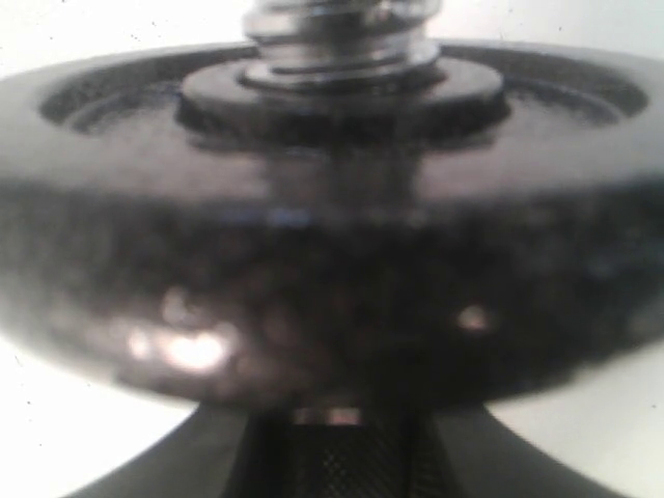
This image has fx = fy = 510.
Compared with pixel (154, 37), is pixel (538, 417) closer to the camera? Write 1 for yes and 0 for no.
1
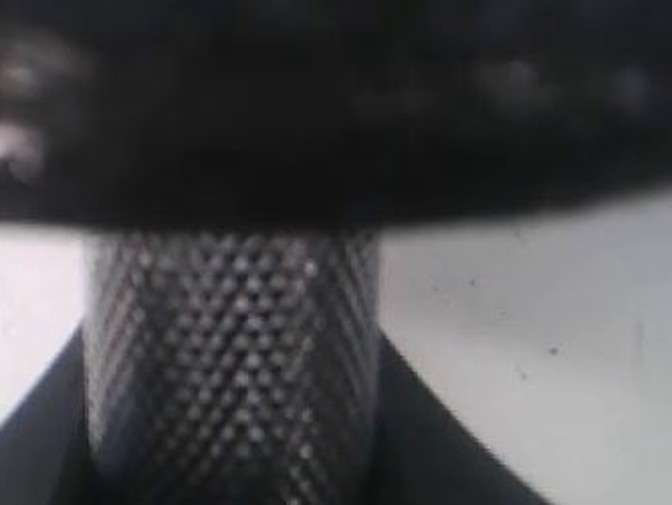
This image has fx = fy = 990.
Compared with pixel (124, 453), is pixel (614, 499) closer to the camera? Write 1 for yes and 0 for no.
0
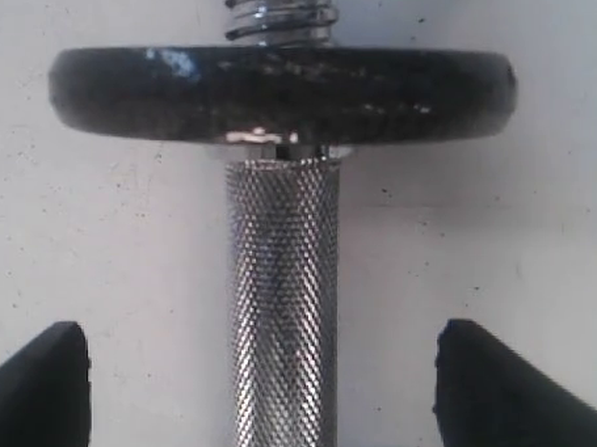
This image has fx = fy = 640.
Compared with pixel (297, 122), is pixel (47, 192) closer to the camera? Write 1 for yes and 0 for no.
0
